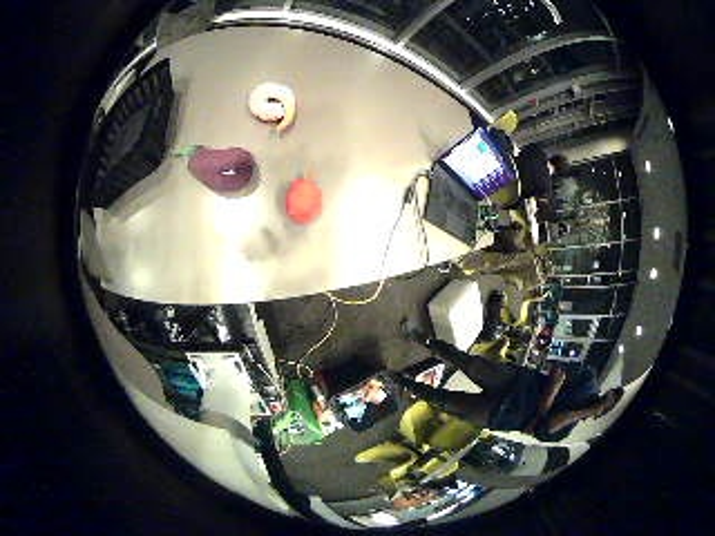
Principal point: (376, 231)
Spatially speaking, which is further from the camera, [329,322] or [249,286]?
[329,322]

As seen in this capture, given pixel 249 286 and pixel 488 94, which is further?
pixel 488 94

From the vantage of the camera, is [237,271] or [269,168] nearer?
[237,271]

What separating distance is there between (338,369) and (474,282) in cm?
134.1

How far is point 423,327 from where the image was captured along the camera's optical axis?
138.2cm

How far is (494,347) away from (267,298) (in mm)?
2969

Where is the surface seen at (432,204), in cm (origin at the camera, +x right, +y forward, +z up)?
(19.0, 58.3, 7.3)

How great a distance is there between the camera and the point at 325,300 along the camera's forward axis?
983 mm

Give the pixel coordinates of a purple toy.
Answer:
[222, 168]

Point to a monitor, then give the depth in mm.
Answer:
(477, 161), 600 mm

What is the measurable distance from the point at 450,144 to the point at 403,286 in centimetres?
107.0

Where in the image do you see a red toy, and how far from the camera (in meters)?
(302,199), 0.312 meters

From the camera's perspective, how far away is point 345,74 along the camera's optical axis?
0.45 meters

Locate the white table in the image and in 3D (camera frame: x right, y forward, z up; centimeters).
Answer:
[360, 135], at (-5.6, 46.7, 27.0)

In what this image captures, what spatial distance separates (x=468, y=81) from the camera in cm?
181.5

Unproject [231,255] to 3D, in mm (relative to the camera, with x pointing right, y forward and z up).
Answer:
(-306, 270, -64)

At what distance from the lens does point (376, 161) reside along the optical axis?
0.49 m

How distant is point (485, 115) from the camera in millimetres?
2182

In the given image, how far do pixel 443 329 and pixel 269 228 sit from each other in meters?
1.53

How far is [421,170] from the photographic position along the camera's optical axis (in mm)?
594

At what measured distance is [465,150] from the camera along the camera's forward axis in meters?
0.57
